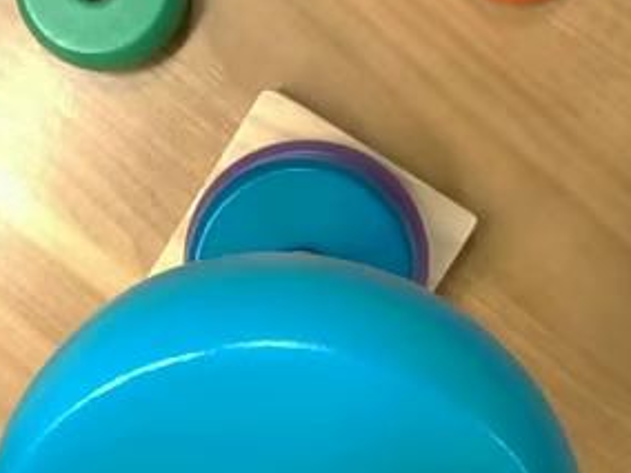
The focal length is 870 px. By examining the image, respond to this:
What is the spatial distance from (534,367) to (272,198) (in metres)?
0.12

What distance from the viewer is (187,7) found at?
0.981 feet

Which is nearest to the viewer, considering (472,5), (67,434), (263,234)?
(67,434)

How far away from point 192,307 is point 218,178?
193mm

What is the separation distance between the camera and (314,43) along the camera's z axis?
0.985 ft

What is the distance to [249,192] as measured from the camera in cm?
24.9

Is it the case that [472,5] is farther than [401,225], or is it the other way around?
[472,5]

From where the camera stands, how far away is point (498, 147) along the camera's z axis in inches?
11.96

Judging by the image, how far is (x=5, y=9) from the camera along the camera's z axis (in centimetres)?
30.0

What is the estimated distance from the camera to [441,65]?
0.986ft

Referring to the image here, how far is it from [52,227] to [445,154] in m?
0.14

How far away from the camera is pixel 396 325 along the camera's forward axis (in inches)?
3.11

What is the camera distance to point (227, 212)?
0.818ft

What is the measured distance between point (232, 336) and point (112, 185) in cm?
24.1

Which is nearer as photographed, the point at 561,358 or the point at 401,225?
the point at 401,225

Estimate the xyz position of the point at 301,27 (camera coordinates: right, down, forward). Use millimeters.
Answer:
(-5, -73, 300)

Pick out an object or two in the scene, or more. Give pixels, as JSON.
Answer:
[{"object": "purple ring", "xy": [409, 214]}, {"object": "dark blue ring", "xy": [305, 218]}, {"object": "light blue ring", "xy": [289, 469]}]

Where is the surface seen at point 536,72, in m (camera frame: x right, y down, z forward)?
(0.076, -0.057, 0.301)
